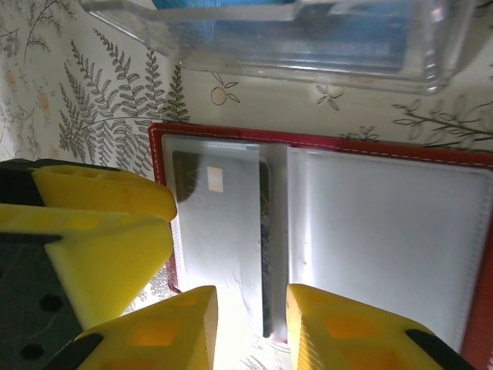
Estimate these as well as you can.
Q: If I wanted my jaws lined up with the red card holder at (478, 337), how far would I slide sideways? Tell me briefly.
A: Probably 2.8 inches to the right.
Q: Vertically, in the tool's frame, how far is it from the tool tip's line to the red card holder? Tell me briefly.
A: Just 0.4 inches down.
